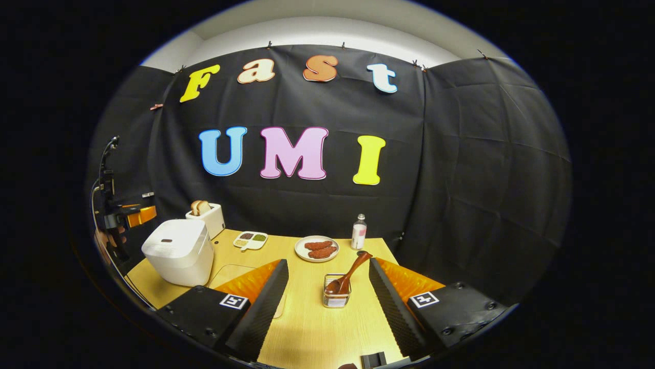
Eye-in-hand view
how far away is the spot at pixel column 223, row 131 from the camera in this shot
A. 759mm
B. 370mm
A. 759mm

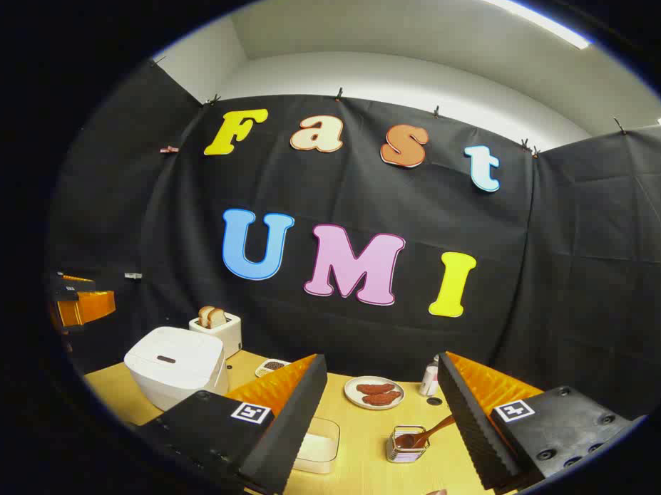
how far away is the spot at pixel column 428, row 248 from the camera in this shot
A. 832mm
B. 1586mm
A. 832mm

